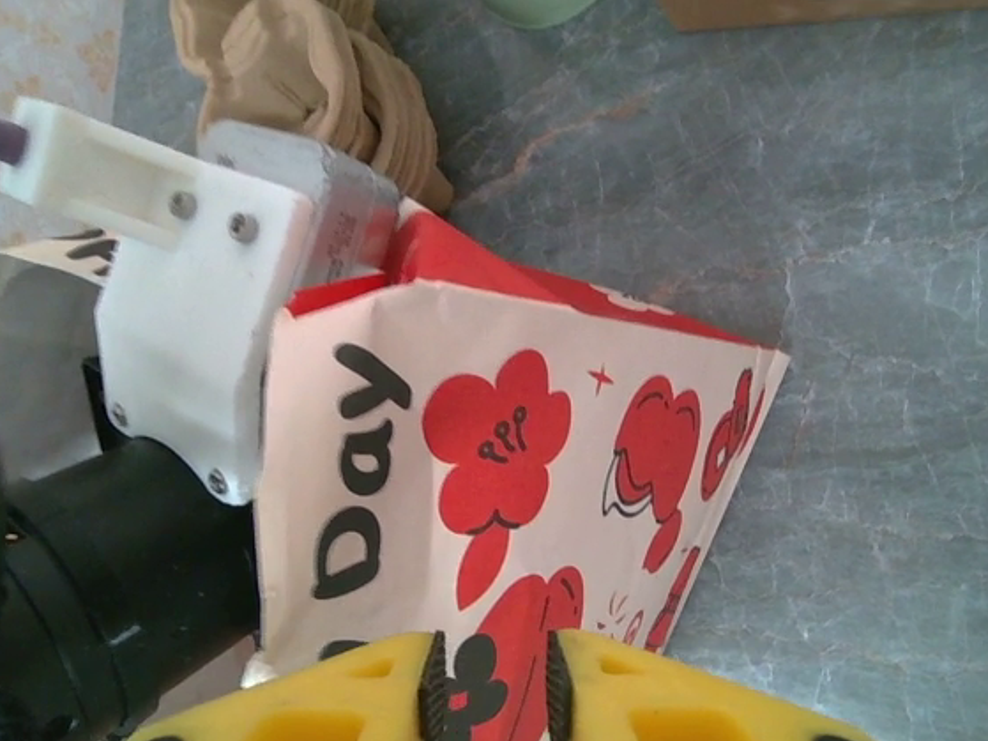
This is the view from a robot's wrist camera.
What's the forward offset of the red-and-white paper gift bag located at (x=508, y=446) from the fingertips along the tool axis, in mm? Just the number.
71
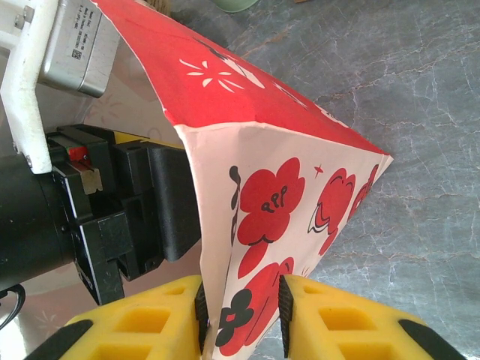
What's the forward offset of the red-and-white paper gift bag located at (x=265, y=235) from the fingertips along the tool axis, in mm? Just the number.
27
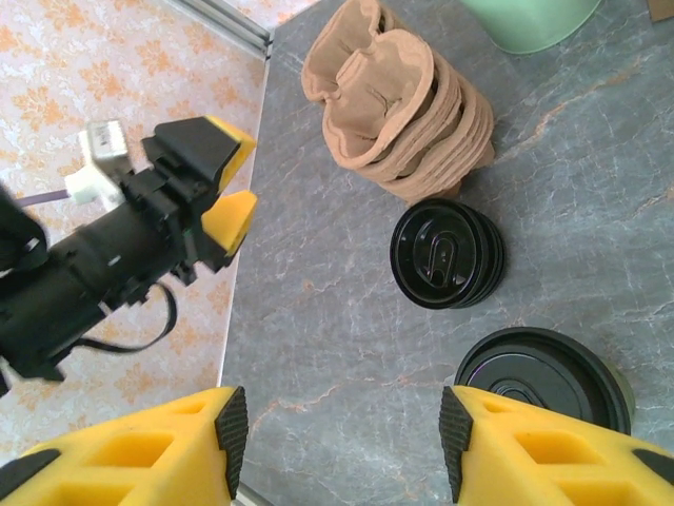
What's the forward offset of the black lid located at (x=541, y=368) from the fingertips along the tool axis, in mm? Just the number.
91
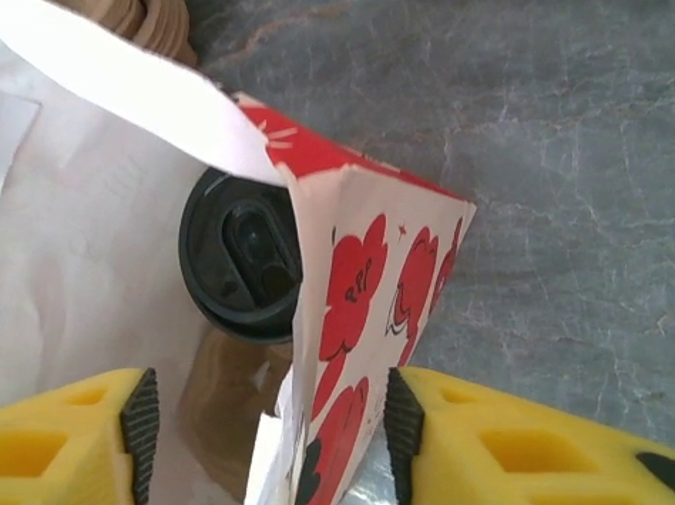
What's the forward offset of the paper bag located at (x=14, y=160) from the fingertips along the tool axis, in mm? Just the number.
111
